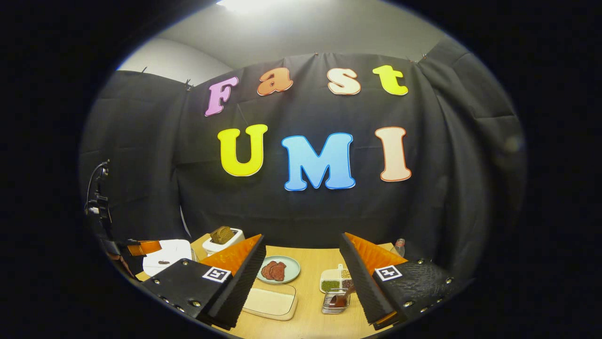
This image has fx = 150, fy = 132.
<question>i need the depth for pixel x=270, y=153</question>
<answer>About 76.0 cm from the camera.</answer>
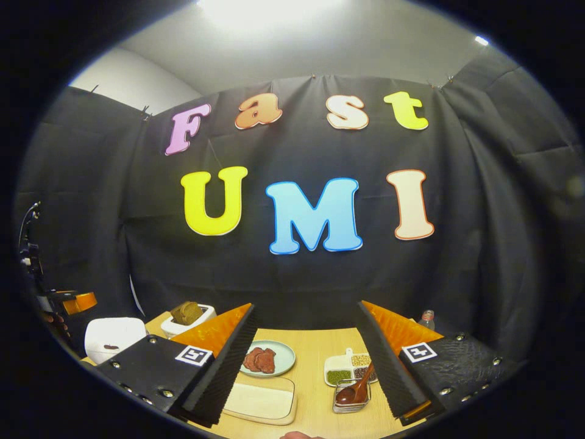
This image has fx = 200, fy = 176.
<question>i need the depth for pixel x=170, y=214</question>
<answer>About 66.3 cm from the camera.</answer>
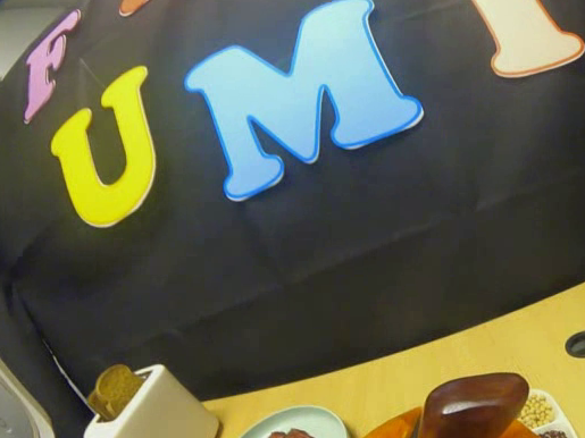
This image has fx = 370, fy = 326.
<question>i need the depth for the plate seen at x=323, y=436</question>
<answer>About 38.7 cm from the camera.</answer>
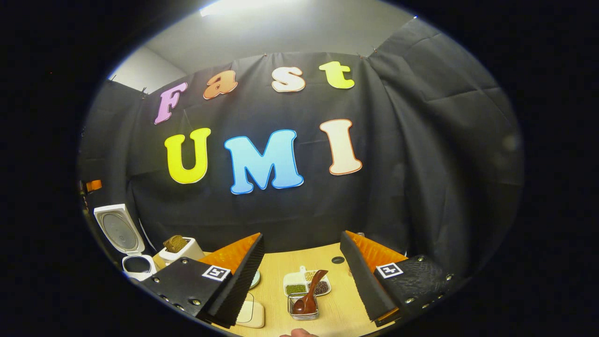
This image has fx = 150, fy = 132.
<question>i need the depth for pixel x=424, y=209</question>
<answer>About 53.8 cm from the camera.</answer>
